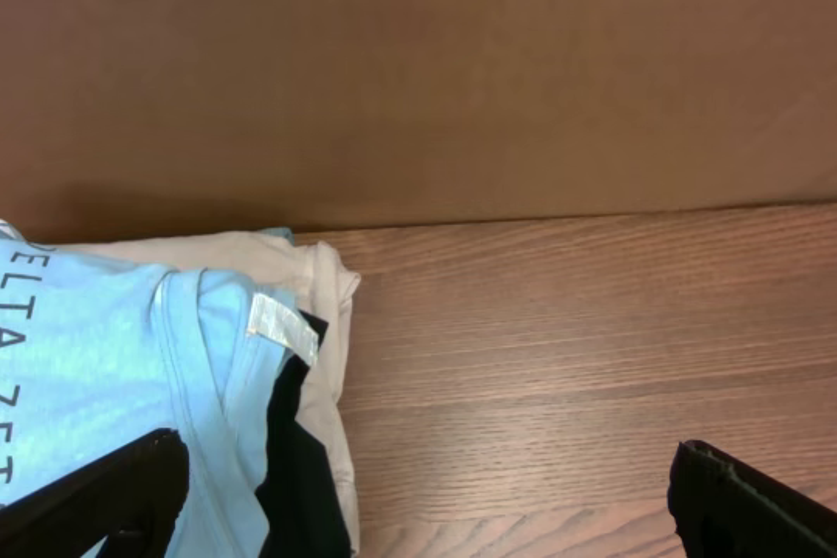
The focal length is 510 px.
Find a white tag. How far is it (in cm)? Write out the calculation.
Pixel: (278, 323)
Opposite edges: (252, 311), (316, 346)
Size in pixels = √((316 - 252)² + (346 - 311)²) = 73 px
Physical size ≈ 4.3 cm
Distance = focal length · physical size / size in pixels = 510 · 4.3 / 73 = 30.0 cm
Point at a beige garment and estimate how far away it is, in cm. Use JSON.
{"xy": [301, 268], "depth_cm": 38.4}
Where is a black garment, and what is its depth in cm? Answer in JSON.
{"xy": [298, 495], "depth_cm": 28.5}
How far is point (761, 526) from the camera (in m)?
0.070
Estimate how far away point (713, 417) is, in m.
0.427
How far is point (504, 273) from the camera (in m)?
0.465
